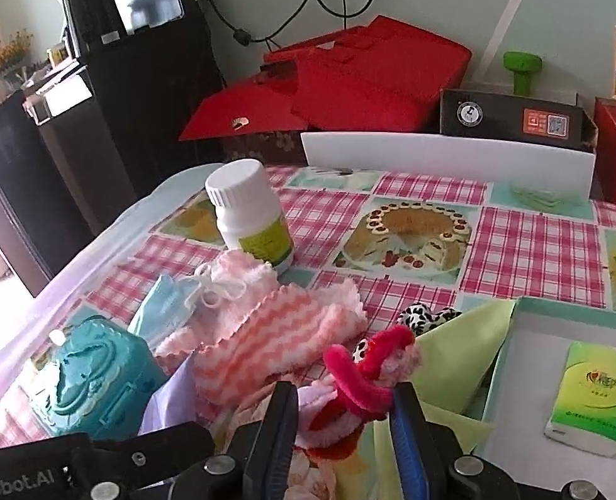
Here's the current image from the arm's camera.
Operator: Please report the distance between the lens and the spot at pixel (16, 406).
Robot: 288 millimeters
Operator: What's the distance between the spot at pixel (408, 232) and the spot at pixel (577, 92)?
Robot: 515 millimeters
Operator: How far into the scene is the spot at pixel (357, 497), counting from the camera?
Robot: 179 millimeters
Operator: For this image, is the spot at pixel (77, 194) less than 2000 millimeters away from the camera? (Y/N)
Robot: Y
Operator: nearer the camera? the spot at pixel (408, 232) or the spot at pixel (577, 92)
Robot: The spot at pixel (408, 232)
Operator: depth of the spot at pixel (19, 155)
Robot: 576 millimeters
